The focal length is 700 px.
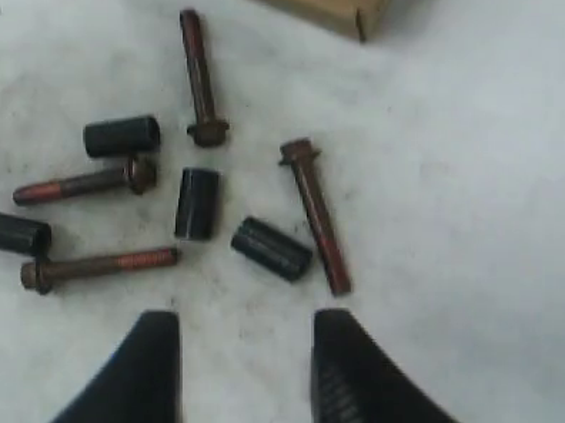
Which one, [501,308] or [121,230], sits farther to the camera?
[121,230]

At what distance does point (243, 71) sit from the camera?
1.120ft

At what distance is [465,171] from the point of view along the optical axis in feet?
1.045

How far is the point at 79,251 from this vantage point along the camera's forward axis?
0.344 metres

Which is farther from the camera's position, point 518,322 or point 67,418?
point 518,322

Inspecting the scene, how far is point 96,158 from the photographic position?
1.113 ft

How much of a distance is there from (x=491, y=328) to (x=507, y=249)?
0.034 m

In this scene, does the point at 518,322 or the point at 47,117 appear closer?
the point at 518,322

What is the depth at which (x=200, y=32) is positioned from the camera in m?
0.343

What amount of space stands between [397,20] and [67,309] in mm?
212

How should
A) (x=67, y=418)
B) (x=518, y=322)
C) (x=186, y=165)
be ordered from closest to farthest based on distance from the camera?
(x=67, y=418)
(x=518, y=322)
(x=186, y=165)

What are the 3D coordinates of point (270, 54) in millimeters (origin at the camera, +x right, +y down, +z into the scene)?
(-6, -77, 341)

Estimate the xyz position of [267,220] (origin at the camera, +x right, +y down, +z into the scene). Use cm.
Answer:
(-0.7, 0.4, 33.0)

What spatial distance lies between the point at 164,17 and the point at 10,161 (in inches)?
4.30

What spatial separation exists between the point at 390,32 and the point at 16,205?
20.6cm

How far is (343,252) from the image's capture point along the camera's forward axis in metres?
0.322

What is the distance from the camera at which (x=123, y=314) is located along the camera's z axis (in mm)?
336

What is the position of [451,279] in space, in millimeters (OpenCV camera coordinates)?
(74, 30, 313)

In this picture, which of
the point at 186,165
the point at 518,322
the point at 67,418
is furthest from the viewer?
the point at 186,165

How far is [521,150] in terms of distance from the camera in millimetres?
316

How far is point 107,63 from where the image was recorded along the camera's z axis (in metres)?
0.354

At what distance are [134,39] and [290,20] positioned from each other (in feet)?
0.267

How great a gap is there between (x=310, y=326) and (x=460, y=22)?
0.517ft
